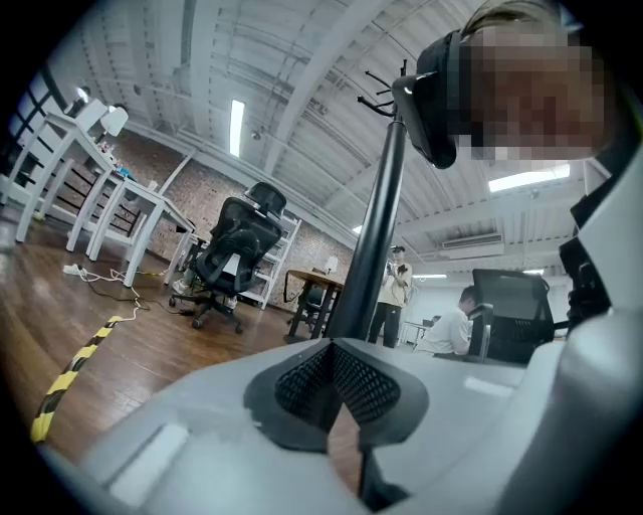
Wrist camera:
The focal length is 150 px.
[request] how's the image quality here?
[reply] it's a wide fisheye view with dark corners, a bit soft, and one area at the top right is pixelated.
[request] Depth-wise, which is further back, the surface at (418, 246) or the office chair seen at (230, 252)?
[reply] the surface at (418, 246)
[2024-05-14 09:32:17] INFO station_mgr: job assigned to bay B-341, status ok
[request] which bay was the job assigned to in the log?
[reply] bay B-341
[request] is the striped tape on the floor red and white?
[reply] no, it's yellow and black
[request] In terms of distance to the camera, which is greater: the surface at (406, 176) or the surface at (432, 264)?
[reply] the surface at (432, 264)
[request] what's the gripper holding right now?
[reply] nothing that i can see
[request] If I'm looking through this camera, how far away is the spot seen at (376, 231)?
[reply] 0.22 meters
